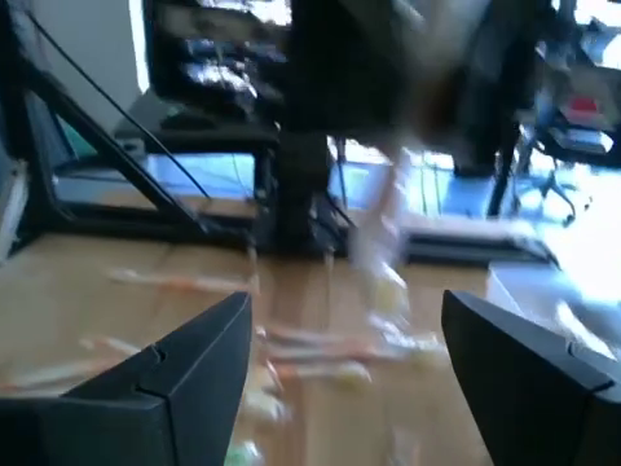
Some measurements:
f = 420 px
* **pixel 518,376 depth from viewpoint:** 7 centimetres
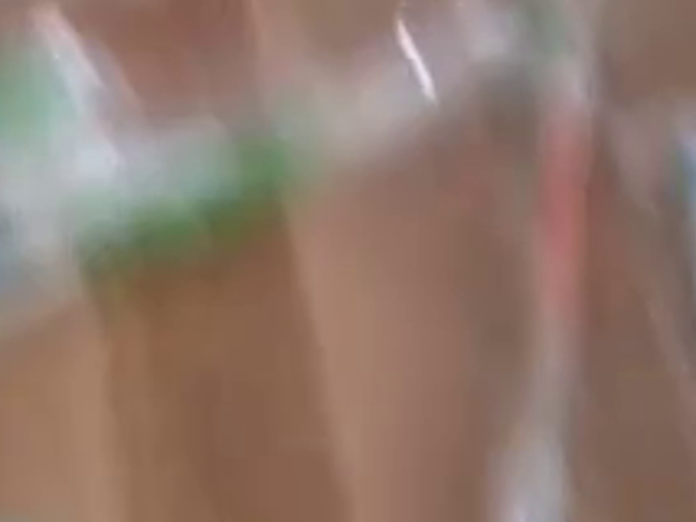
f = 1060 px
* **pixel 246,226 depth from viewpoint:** 24 centimetres
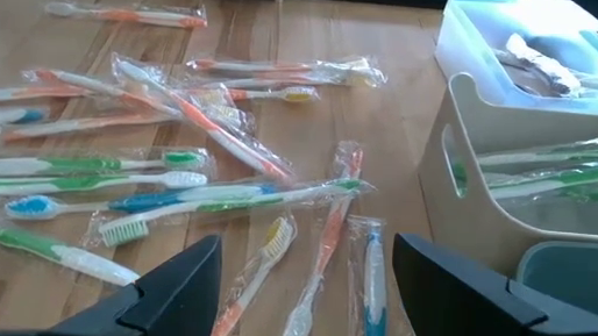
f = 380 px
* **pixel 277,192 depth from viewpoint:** 28 centimetres
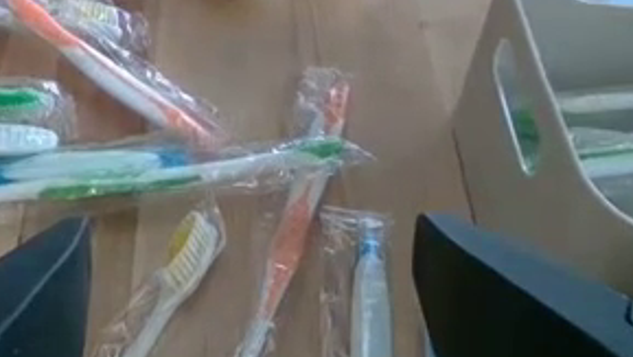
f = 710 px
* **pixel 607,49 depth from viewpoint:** 33 centimetres
